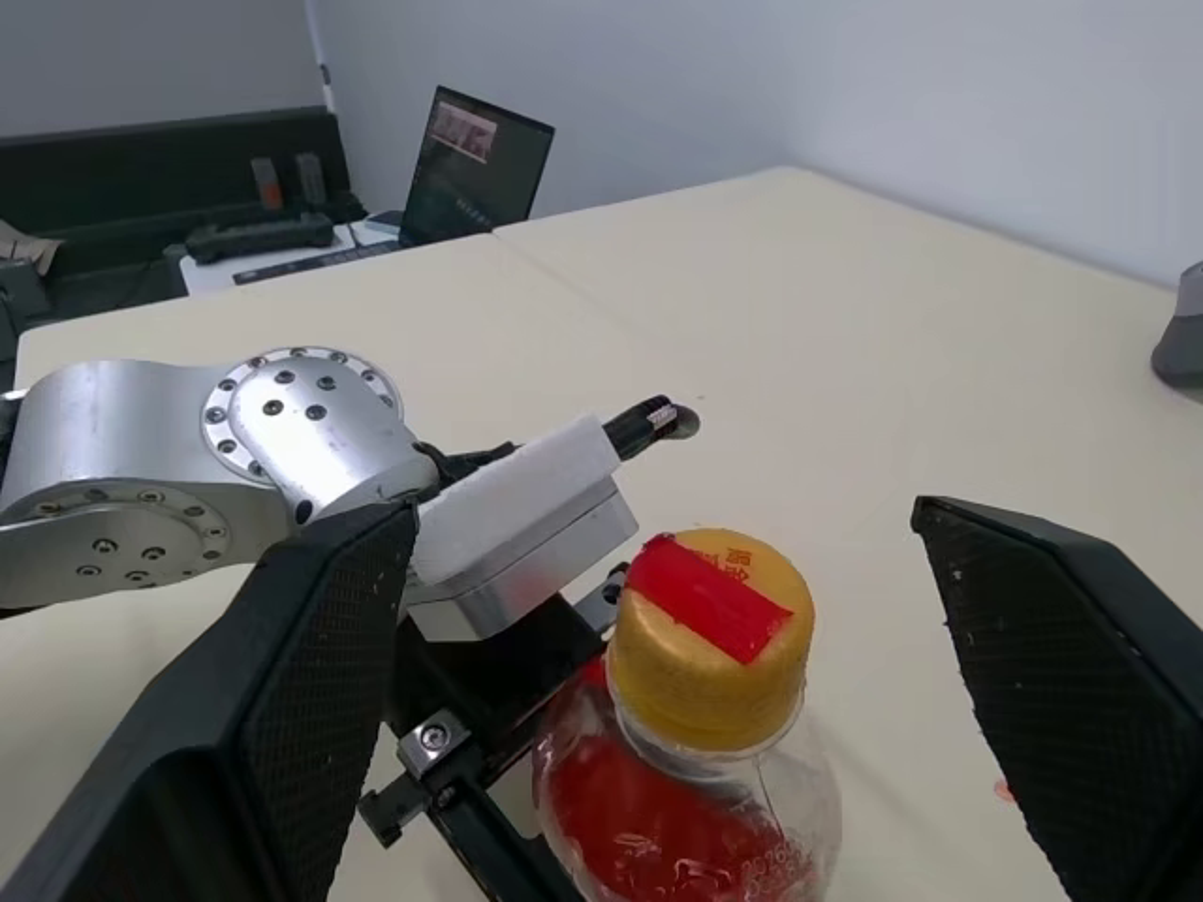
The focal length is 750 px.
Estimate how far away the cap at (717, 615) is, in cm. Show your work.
Real span ≈ 3.5 cm
Edges: (690, 747), (735, 532)
Span in the image = √((735 - 690)² + (747 - 532)²) = 220 px
Depth = focal length · real span / span in the image = 750 · 3.5 / 220 = 11.9 cm
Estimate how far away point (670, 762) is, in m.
0.121
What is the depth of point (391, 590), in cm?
9.2
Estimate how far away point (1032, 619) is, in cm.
7.6
